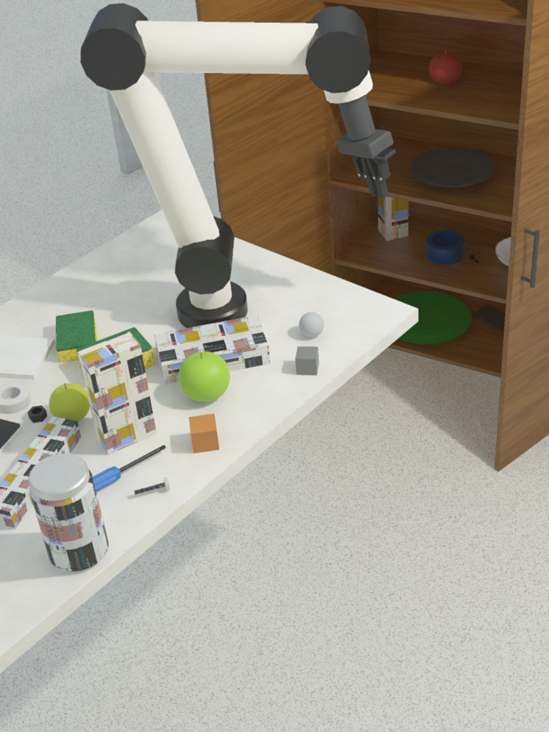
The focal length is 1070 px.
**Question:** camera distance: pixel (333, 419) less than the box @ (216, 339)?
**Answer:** No

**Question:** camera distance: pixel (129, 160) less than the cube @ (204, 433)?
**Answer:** No

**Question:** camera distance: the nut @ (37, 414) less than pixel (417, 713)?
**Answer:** Yes

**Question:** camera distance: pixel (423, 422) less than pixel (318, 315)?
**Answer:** No

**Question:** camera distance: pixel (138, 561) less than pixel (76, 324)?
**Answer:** No

